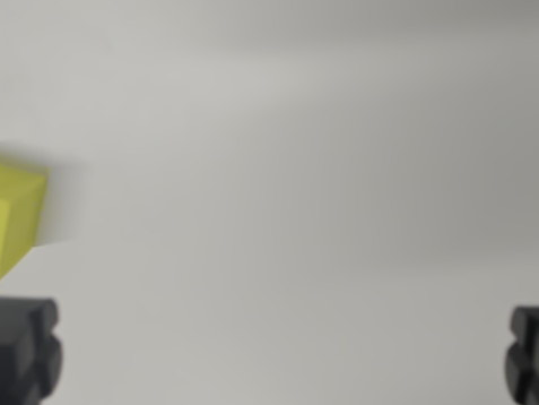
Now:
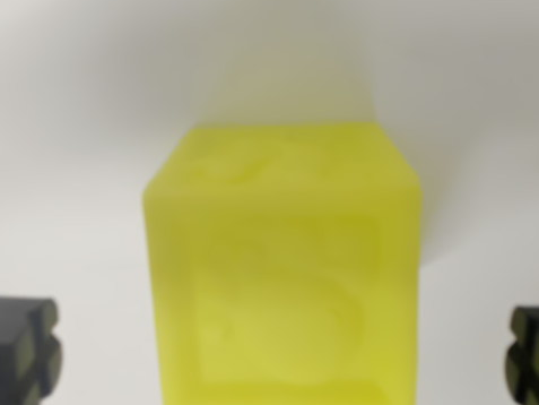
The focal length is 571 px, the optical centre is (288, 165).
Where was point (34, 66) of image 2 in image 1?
out of view
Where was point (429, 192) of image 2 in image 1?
[61, 214]
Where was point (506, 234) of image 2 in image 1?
[89, 242]
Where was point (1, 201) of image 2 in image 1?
out of view
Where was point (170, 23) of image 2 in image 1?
out of view
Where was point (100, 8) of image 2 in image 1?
out of view
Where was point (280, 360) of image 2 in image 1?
out of view
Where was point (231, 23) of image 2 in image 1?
out of view
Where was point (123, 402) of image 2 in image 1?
out of view
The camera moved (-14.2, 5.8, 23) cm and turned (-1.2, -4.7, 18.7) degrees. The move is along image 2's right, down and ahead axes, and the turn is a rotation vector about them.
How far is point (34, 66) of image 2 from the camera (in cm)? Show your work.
Same point in image 1: out of view, so can't triangulate
Estimated depth ≈ 15.5 cm
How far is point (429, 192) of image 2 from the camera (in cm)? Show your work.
Same point in image 1: (61, 214)
Lens distortion: small
With the camera's turn undone = (61, 214) rotated by (1.2, 4.7, -18.7) degrees = (138, 262)
Parallax in x = 138 − 429 = -291 px
Pixels from centre = 138 − 288 = -150 px
Depth = (focal length × move right − pixels from centre × move ahead) / parallax = (571 × (-14.2) − (-150) × 23) / (-291) = (-8108.2 − (-3450)) / (-291) = -4658.2 / (-291) = 16.0 cm
